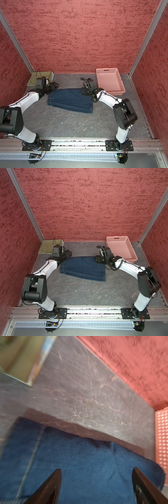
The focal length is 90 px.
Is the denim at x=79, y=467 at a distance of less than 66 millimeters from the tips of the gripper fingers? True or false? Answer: false
